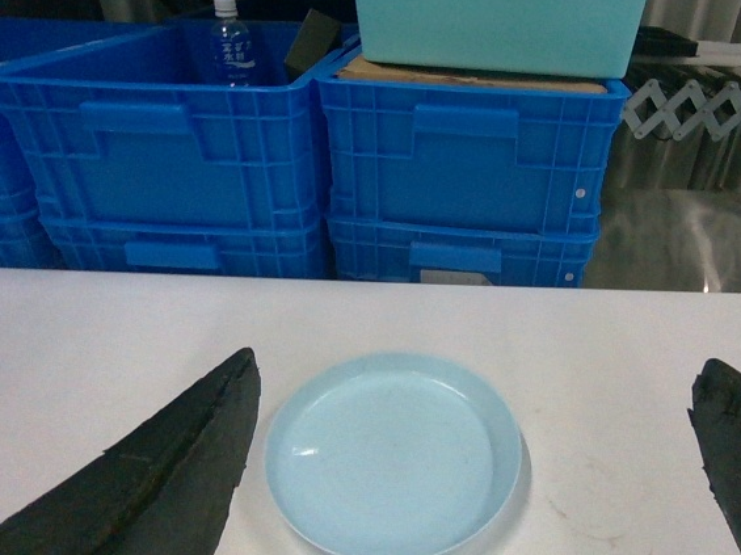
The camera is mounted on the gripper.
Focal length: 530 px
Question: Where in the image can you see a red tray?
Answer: red tray not visible

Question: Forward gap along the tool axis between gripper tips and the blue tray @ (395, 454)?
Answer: 18.3 cm

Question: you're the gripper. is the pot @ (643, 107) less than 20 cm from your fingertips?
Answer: not visible

